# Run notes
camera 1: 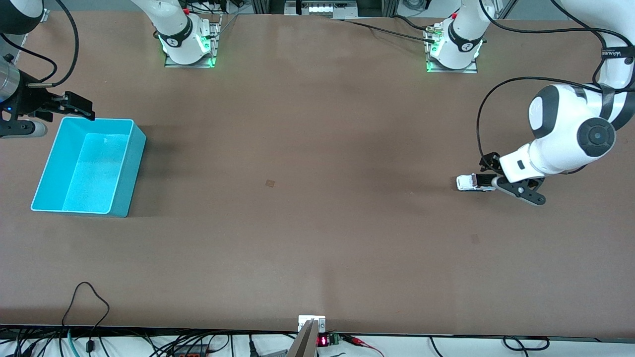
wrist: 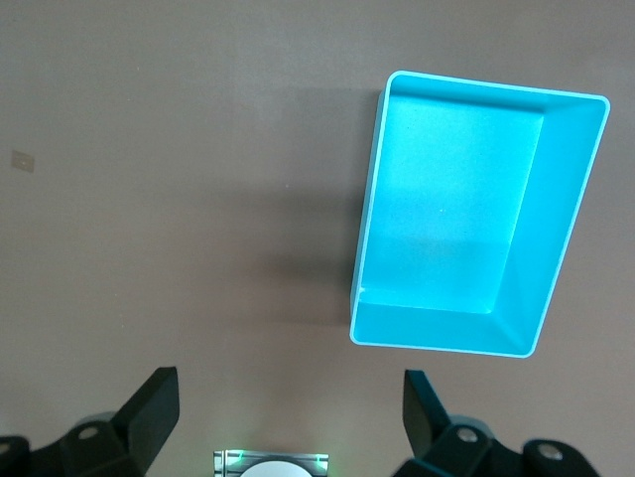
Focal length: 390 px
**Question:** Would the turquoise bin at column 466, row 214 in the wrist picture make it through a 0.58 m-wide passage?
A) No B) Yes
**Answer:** B) Yes

